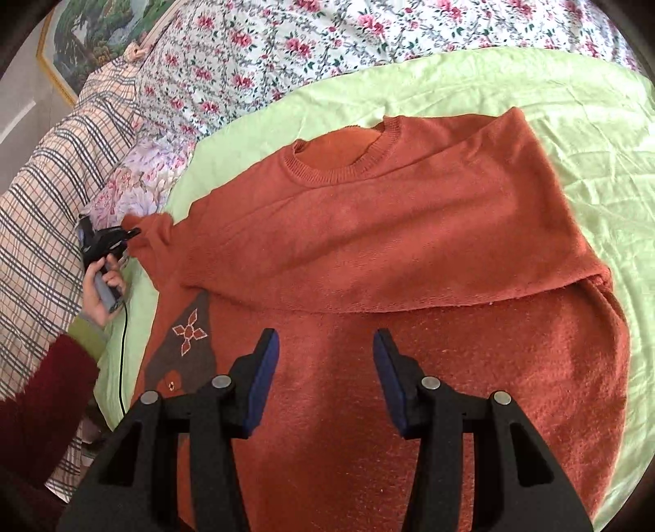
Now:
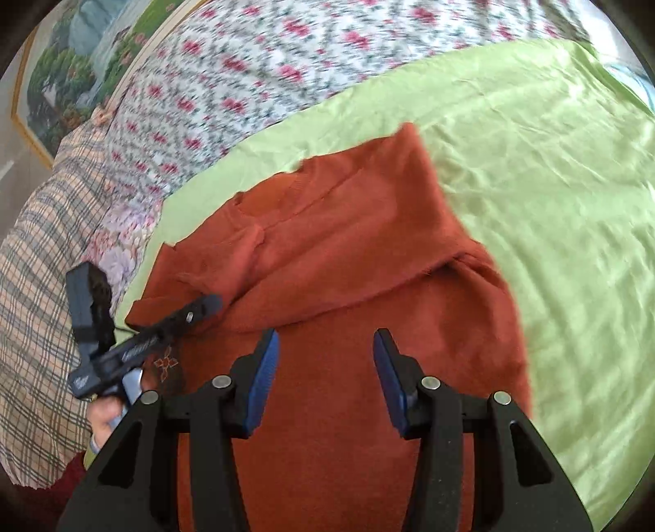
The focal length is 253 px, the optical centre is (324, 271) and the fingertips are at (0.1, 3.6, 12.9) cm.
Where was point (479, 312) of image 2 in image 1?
[606, 341]
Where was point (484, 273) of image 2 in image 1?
[610, 300]
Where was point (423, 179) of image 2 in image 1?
[542, 176]
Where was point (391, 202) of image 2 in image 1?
[499, 192]
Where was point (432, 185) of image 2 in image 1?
[556, 185]
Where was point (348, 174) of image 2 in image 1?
[444, 146]
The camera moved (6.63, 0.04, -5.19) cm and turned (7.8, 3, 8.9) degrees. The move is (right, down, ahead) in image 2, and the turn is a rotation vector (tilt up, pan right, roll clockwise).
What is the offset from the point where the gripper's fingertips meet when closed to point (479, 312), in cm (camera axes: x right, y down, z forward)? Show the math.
Same point in image 1: (606, 341)
Lens distortion: too large to triangulate
Estimated depth ≈ 11.8 cm
Right of the camera ≈ 8.5 cm
Down from the camera ≈ 2.3 cm
Offset = (right, down, depth) - fingertips = (8.5, 2.3, 11.8) - (0.1, 3.6, 12.9) = (8.4, -1.3, -1.1) cm
Between the fingers? no
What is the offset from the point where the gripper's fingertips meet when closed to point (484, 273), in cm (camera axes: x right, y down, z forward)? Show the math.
Same point in image 1: (610, 300)
Lens distortion: too large to triangulate
Estimated depth ≈ 12.8 cm
Right of the camera ≈ 9.4 cm
Down from the camera ≈ 0.1 cm
Offset = (right, down, depth) - fingertips = (9.4, 0.1, 12.8) - (0.1, 3.6, 12.9) = (9.3, -3.5, -0.1) cm
Between the fingers? no
